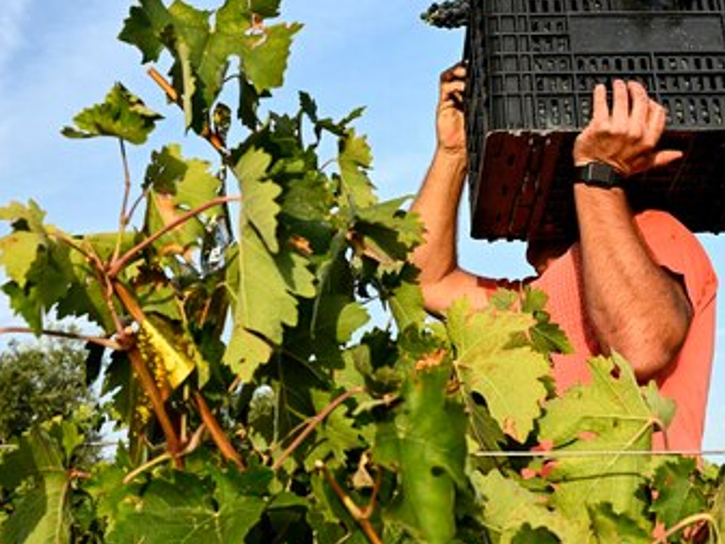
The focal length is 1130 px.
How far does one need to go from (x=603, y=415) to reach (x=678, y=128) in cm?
152

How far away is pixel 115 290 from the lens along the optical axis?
1.51m

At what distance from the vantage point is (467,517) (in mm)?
1349

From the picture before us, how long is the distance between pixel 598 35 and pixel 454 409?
2290 mm

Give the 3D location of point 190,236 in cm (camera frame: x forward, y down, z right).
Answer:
(174, -5, -26)

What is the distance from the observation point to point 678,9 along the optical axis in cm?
323

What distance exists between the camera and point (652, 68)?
313 centimetres

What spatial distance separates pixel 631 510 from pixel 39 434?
861mm

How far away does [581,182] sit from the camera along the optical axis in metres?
3.14

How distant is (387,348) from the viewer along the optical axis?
1650 millimetres

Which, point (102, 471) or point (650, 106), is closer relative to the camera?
point (102, 471)

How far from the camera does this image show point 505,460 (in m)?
1.88

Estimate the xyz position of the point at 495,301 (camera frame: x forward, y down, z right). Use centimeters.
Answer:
(206, 5, 24)

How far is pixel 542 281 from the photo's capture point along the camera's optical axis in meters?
3.80

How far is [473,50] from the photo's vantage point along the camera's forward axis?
11.6ft

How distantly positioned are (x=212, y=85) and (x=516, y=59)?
1.69 m

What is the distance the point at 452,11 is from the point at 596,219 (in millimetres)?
1057

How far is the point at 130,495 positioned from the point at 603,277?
1.92m

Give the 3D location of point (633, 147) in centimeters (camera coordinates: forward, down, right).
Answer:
(287, -32, 70)

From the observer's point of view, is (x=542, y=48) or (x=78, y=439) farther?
(x=542, y=48)

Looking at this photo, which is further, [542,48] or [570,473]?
[542,48]

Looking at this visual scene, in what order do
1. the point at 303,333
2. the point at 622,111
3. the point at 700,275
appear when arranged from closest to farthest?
the point at 303,333 → the point at 622,111 → the point at 700,275

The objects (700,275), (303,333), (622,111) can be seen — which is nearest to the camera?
(303,333)
